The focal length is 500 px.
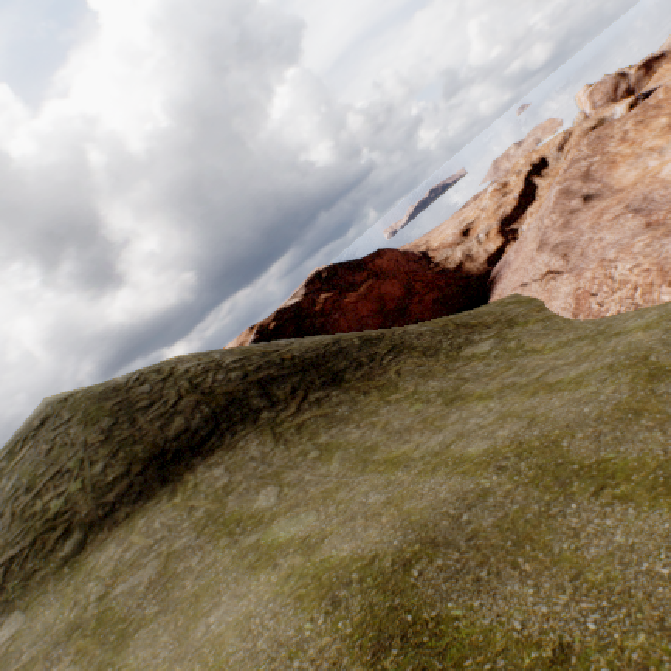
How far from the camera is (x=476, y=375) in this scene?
1510 centimetres

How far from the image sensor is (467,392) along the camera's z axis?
45.6 ft

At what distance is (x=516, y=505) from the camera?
6.82 metres

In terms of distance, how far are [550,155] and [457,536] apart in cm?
5461

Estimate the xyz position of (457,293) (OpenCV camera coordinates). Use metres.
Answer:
(9.68, -3.32, 37.71)

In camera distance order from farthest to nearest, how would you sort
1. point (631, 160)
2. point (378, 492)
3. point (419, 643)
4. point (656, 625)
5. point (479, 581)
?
1. point (631, 160)
2. point (378, 492)
3. point (479, 581)
4. point (419, 643)
5. point (656, 625)

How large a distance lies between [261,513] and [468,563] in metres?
7.53

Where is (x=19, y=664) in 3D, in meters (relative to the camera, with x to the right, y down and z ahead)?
(-6.59, 6.90, 12.22)

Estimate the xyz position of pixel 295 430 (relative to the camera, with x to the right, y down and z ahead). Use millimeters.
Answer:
(-1165, 2918, 16341)

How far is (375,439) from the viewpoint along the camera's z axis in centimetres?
1366

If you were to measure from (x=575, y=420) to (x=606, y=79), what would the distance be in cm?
7615

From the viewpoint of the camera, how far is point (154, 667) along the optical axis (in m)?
8.43

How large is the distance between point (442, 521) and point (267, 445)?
955 centimetres

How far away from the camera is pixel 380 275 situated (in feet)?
123

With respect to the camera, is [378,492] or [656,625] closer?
[656,625]

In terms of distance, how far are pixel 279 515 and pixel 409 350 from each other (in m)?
9.30

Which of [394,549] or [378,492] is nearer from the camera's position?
[394,549]

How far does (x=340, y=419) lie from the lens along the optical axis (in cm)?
1621

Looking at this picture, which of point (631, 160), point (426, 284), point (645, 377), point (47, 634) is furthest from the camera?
point (426, 284)

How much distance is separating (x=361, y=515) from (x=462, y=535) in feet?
9.34

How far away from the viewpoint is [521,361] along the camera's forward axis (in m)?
14.4

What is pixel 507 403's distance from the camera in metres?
11.2

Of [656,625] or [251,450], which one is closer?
[656,625]
